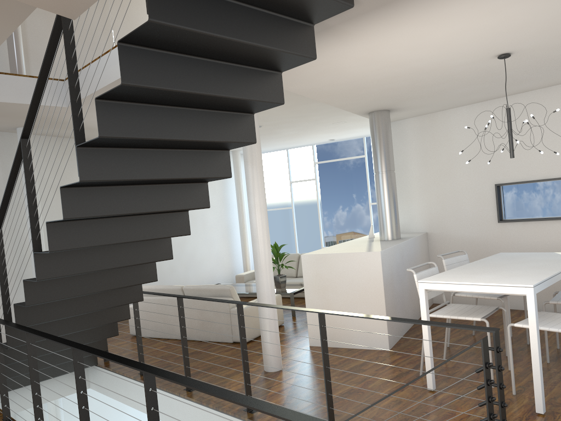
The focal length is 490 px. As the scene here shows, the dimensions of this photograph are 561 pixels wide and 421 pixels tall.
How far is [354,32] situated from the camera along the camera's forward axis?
2.66m

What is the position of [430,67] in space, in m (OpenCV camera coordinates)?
(1.10, -1.13, 3.54)

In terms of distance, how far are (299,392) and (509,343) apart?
4.59 ft

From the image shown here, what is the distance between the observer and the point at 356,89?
157 inches

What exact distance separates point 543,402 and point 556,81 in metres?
3.07

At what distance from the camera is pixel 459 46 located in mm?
3103

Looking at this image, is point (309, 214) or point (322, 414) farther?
point (309, 214)

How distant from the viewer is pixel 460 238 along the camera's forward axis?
5.43 metres

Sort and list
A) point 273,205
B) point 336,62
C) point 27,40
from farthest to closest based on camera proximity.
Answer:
point 273,205 → point 27,40 → point 336,62

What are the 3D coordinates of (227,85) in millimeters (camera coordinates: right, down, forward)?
(-252, -648, 2292)

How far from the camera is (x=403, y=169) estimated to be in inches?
230

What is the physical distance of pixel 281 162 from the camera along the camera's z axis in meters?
9.50

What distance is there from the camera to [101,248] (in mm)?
3092

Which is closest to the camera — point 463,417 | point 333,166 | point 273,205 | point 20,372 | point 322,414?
point 463,417

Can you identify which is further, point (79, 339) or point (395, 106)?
point (395, 106)

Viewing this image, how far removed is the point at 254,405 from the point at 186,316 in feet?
12.4

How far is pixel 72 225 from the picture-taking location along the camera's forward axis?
8.94ft

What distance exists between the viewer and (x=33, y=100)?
2.62 m

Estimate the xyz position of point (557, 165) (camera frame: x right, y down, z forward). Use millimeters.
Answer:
(2668, -558, 4678)

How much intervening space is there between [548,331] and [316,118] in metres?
3.64

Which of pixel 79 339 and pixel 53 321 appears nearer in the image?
pixel 53 321

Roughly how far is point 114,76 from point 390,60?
6.94ft

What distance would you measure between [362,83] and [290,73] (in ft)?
2.52
